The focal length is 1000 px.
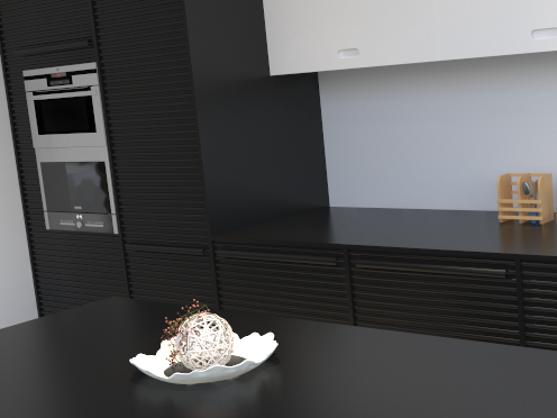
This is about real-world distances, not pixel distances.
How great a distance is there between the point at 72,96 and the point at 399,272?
1.97 metres

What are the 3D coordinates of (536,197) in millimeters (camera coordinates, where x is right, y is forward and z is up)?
(1018, 3889, 47)

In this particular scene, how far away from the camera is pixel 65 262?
203 inches

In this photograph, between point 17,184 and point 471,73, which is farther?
point 17,184

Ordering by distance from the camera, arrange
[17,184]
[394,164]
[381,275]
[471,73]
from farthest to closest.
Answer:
[17,184], [394,164], [471,73], [381,275]

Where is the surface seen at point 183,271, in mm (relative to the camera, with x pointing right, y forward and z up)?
(-429, 4549, -284)

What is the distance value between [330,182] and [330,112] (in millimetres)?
343

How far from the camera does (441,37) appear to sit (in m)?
3.96

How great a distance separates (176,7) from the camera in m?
4.27

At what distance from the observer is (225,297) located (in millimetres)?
4391

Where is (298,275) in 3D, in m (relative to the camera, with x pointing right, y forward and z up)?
(0.08, 4.07, -0.27)

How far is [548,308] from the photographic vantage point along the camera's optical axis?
3302 millimetres

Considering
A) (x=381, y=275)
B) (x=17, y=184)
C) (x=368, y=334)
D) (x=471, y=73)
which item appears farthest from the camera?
(x=17, y=184)

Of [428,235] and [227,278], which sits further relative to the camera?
[227,278]

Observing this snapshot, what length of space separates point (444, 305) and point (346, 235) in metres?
0.61

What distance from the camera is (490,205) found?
4327 mm

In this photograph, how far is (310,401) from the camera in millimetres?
2058

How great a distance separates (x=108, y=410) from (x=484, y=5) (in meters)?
2.36

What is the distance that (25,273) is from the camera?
5.34 meters

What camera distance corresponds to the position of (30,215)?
5286 millimetres

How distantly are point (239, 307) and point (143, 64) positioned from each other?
1.16m

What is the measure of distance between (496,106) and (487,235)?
740mm

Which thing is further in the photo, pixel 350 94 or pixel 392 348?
pixel 350 94
